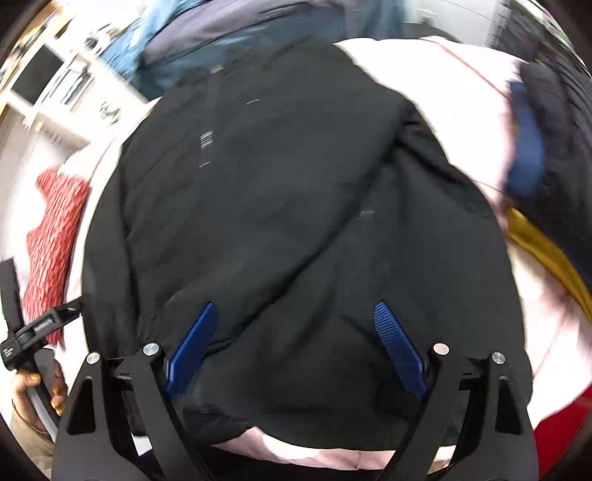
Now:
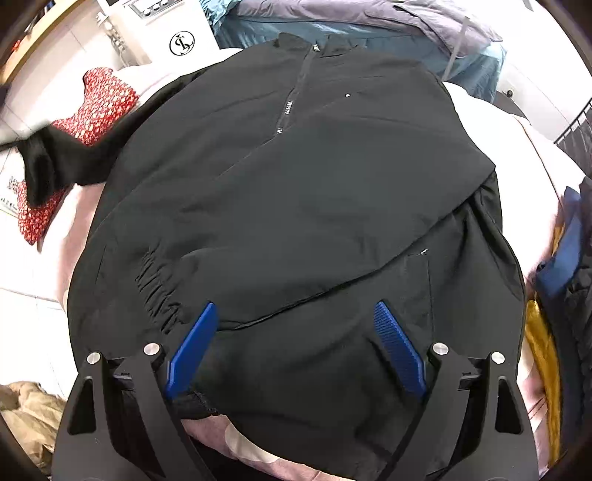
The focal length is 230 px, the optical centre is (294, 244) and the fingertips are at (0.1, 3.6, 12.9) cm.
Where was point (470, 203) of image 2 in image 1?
[401, 145]
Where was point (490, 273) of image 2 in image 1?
[444, 205]
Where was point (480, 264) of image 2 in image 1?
[429, 201]
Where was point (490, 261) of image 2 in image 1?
[440, 193]
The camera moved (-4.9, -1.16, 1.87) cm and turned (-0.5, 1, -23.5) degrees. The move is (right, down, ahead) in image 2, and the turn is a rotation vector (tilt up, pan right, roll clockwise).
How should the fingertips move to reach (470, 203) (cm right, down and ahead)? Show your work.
In image 1: (401, 145)
Lens distortion: too large to triangulate
Estimated depth: about 19.1 cm
Right of the camera: about 19.1 cm
Down from the camera: about -4.4 cm
From the fingertips = (right, down, depth) - fingertips = (19.1, -4.4, 19.1) - (0.1, 3.6, 12.9) = (19.0, -8.0, 6.2) cm
Would the fingertips close on that exact spot? no
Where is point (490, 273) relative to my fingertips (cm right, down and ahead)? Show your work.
In image 1: (444, 205)
Lens distortion: too large to triangulate
Estimated depth: about 15.4 cm
Right of the camera: about 18.2 cm
Down from the camera: about 2.7 cm
From the fingertips = (right, down, depth) - fingertips = (18.2, 2.7, 15.4) - (0.1, 3.6, 12.9) = (18.1, -0.9, 2.5) cm
Would the fingertips close on that exact spot? no
